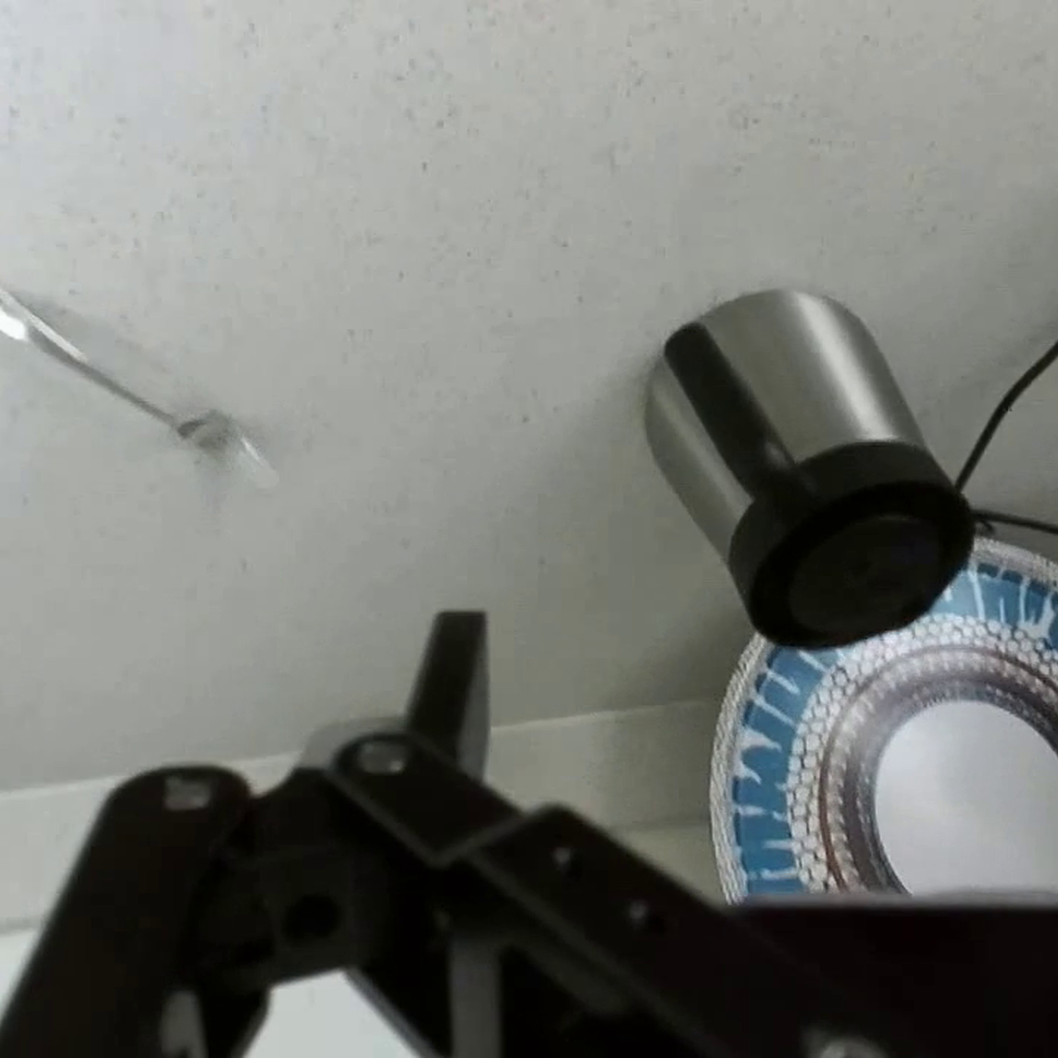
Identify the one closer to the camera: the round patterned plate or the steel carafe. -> The steel carafe
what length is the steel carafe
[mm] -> 217mm
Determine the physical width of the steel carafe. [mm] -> 132mm
